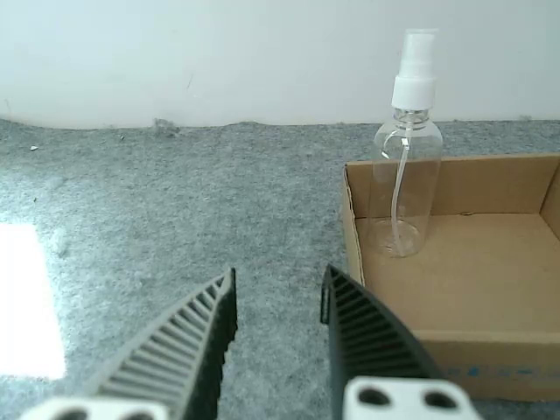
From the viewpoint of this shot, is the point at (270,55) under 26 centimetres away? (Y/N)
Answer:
N.
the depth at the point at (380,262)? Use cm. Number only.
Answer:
32.4
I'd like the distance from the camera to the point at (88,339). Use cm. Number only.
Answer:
28.2
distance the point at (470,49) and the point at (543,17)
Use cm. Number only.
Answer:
8.2
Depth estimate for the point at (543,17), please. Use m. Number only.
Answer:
0.452
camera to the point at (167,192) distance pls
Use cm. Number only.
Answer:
44.1
